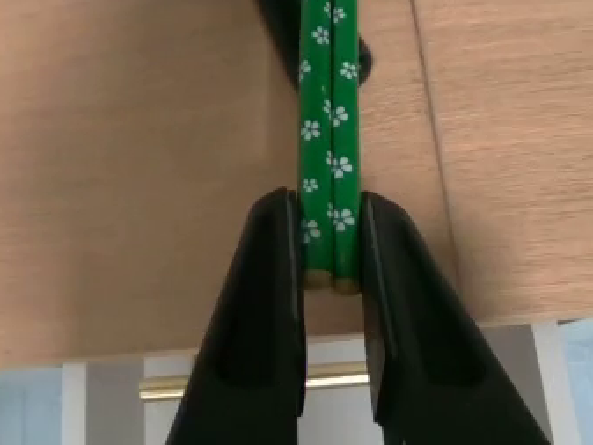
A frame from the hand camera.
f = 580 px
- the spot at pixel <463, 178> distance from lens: 5.8 in
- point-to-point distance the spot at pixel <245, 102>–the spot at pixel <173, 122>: 0.8 in
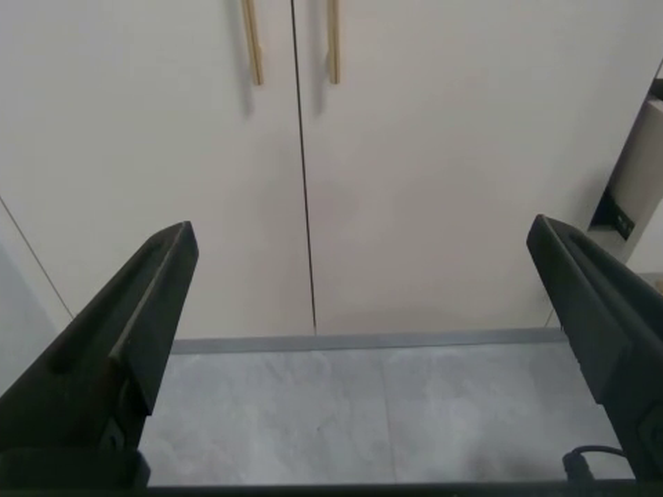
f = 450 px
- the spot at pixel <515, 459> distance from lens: 28.0 in
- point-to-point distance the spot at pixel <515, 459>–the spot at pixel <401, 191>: 18.7 in
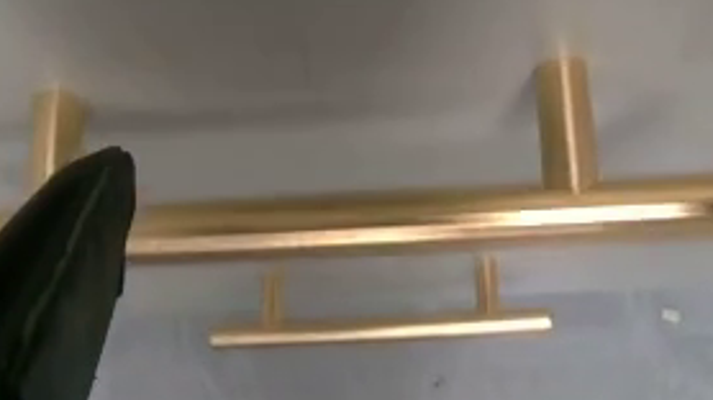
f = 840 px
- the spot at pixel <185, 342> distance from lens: 22.4 in
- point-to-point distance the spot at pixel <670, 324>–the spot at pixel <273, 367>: 10.3 in
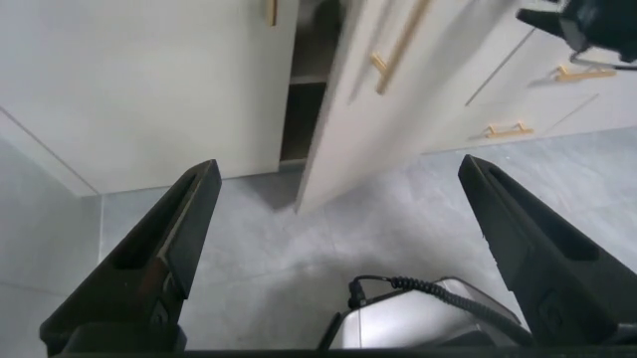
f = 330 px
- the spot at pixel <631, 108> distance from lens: 38.4 in
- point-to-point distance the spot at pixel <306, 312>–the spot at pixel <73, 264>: 19.5 in
